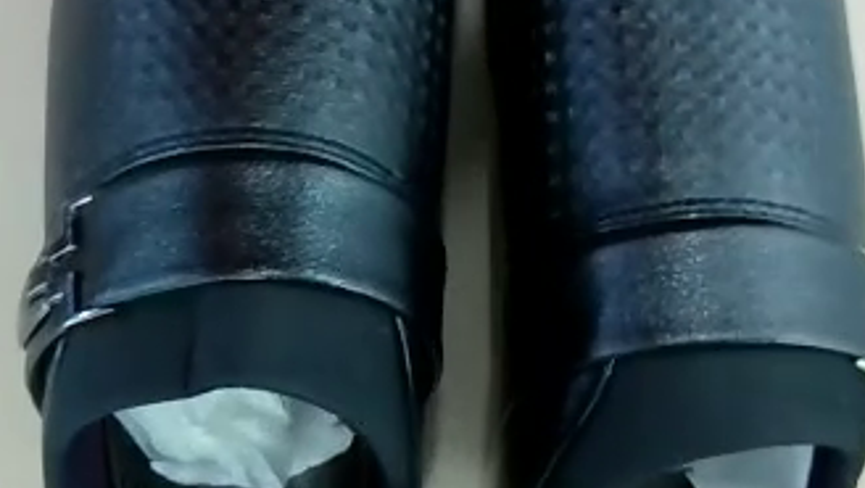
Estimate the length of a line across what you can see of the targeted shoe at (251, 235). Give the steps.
Actual size: about 7.2 cm
Edges: (46, 229), (441, 242)
Size in pixels = sqrt((441 - 46)^2 + (242 - 229)^2) = 395 px
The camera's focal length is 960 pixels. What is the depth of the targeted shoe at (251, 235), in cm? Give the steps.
Depth = focal length * actual size / size in pixels = 960 * 7.2 / 395 = 17.5 cm
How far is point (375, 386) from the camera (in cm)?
14.9
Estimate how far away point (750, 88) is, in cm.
16.0
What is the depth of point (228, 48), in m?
0.160
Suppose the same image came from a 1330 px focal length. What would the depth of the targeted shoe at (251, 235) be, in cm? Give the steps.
Depth = focal length * actual size / size in pixels = 1330 * 7.2 / 395 = 24.2 cm
